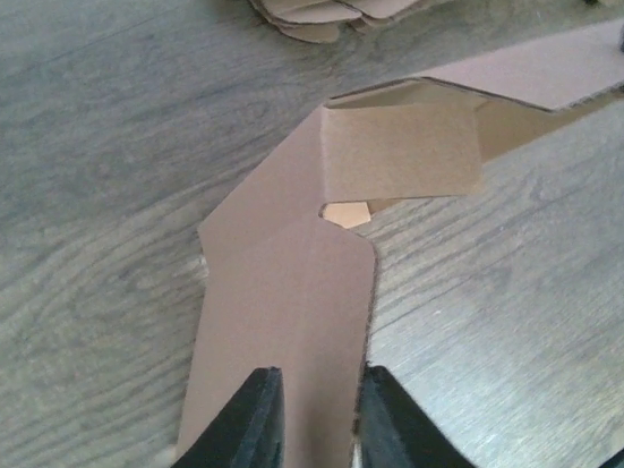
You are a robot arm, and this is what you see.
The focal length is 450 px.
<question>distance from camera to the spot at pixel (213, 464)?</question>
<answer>About 5.8 centimetres.</answer>
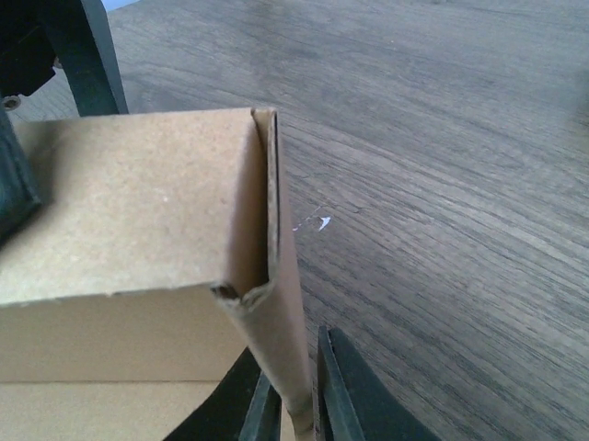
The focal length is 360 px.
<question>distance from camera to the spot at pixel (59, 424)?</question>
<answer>About 14.4 centimetres.</answer>
